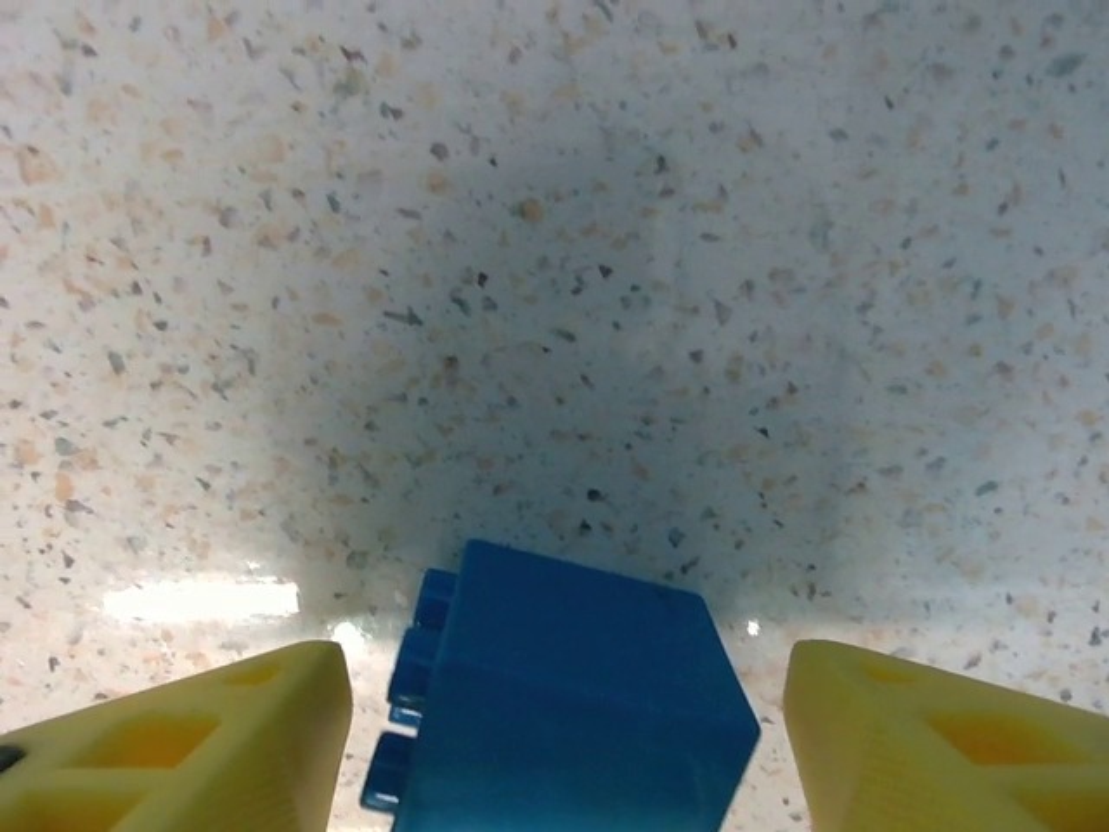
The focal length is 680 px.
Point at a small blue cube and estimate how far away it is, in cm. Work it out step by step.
Location: (572, 697)
Edges: (393, 675), (747, 762)
Size in pixels = √((747 - 393)² + (762 - 675)²) = 365 px
Actual size ≈ 4.3 cm
Depth = focal length × actual size / size in pixels = 680 × 4.3 / 365 = 8.0 cm
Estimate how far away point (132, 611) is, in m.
0.11
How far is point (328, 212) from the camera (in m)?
0.09
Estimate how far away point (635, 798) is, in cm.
7.9
